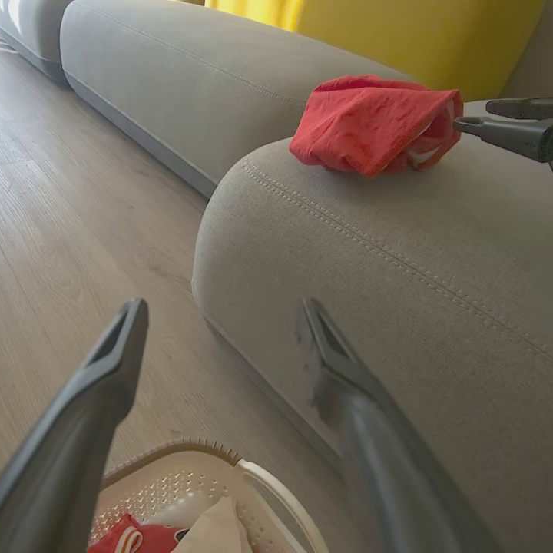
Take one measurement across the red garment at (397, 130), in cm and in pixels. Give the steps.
Actual size ≈ 16.1 cm
Endpoints: (303, 114), (456, 141)
Size in the image = sqrt((456 - 303)^2 + (141 - 114)^2) = 155 px
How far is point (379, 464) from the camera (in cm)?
6.7
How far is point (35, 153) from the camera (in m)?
1.10
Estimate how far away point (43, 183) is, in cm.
97.8
